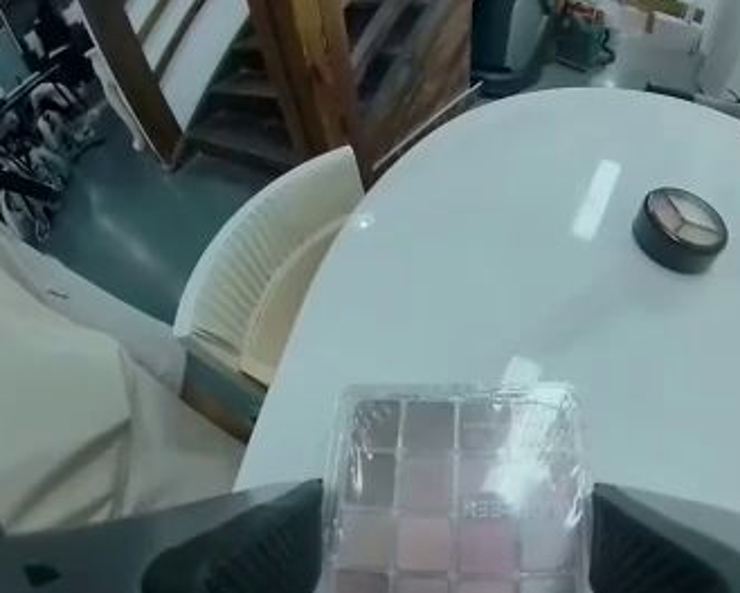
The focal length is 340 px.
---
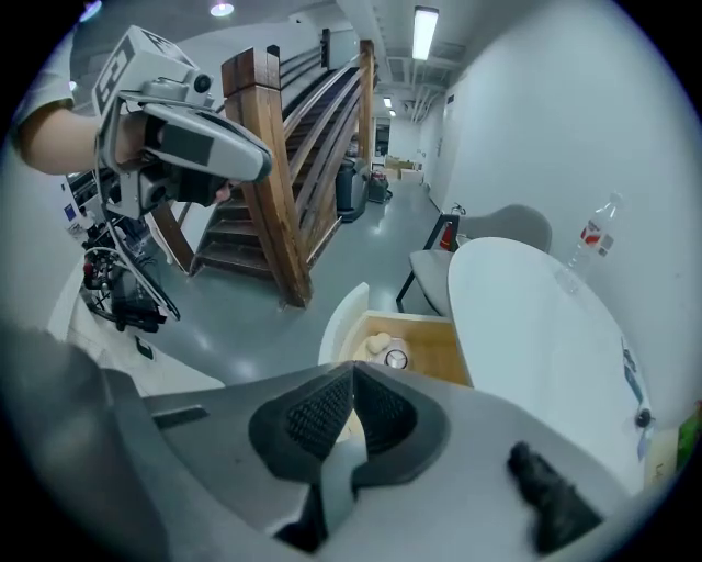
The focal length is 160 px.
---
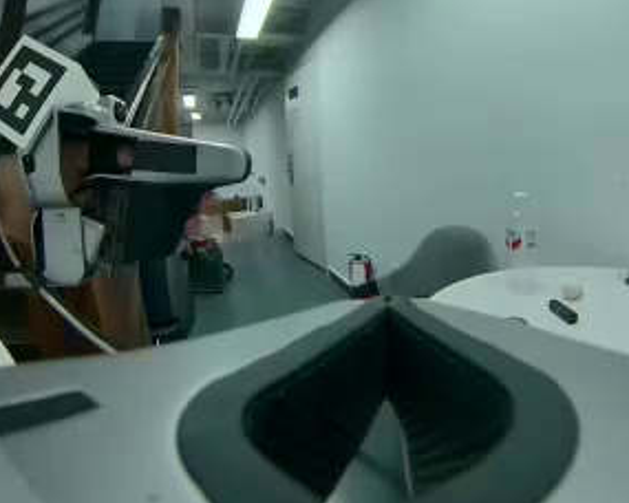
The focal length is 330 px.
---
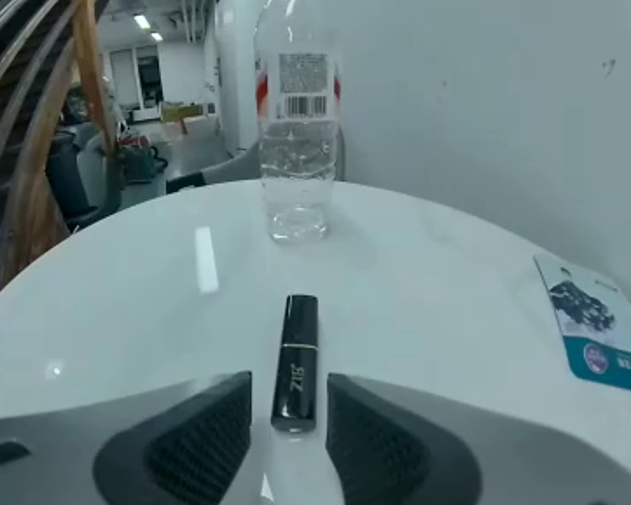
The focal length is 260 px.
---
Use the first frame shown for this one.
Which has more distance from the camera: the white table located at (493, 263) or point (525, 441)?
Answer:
the white table located at (493, 263)
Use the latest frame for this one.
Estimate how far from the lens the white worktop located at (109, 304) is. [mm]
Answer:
approx. 166 mm
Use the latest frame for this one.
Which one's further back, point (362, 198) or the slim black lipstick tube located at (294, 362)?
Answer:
point (362, 198)
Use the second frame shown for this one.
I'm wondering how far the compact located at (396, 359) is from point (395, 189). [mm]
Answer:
approx. 3699 mm
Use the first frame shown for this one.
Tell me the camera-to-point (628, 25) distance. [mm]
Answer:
approx. 2524 mm
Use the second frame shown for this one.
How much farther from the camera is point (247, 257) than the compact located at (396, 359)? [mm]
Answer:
approx. 926 mm
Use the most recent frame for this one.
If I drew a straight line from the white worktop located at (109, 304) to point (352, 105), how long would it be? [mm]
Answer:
approx. 640 mm
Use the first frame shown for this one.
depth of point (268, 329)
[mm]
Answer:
approx. 352 mm
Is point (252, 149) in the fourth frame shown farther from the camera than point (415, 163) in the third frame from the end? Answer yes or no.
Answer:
no
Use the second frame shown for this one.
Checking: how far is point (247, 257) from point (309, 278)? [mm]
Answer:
approx. 693 mm
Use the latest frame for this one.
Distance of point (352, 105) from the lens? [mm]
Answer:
approx. 598 mm
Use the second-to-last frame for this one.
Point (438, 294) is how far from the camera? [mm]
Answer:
approx. 786 mm
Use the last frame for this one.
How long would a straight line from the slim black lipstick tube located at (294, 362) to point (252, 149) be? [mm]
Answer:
approx. 740 mm
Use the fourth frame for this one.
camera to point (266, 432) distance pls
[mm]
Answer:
approx. 115 mm
